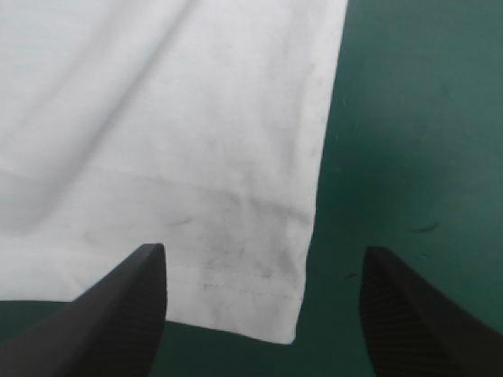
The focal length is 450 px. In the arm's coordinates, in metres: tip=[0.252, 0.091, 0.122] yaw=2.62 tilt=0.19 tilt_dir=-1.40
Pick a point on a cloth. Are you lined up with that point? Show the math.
Cloth: pixel (149, 98)
Spot straight below the gripper: (276, 225)
Gap right in the image: about -0.046 m
Gap up in the image: about 0.044 m
Image right, in the arm's axes = (cos(yaw), sin(yaw)) = (cos(2.62), sin(2.62)) = (-0.867, 0.498)
Image up, in the arm's axes = (-sin(yaw), cos(yaw)) = (-0.498, -0.867)
Move = gap right * image right + gap up * image up = -0.046 * (-0.867, 0.498) + 0.044 * (-0.498, -0.867) = (0.018, -0.061) m
Target = tip + move = (0.252, 0.091) + (0.018, -0.061) = (0.270, 0.030) m
Distance to move = sqrt(0.018^2 + (-0.061)^2) = 0.064 m
Lined up (within 0.02 m)? 0.064 >= 0.02, so no
